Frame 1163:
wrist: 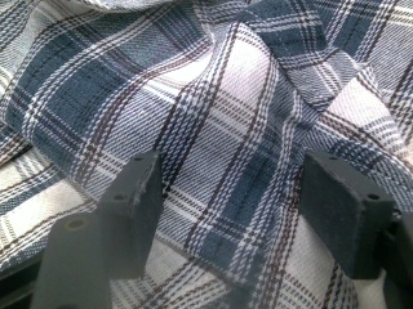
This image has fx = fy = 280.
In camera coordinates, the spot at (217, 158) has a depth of 131 mm.
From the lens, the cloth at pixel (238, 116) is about 131 mm away.
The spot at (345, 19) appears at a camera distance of 155 mm.
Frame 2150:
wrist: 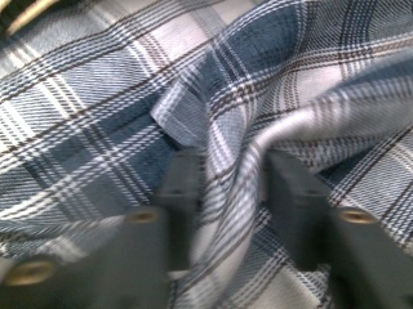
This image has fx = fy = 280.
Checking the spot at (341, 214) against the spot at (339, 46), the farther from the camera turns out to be the spot at (339, 46).
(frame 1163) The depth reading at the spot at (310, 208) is 96 mm.
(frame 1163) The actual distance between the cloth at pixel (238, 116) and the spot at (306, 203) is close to 52 mm.
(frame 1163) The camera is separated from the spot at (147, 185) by 85 mm.
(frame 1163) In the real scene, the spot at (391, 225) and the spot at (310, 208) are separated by 26 mm, point to point.
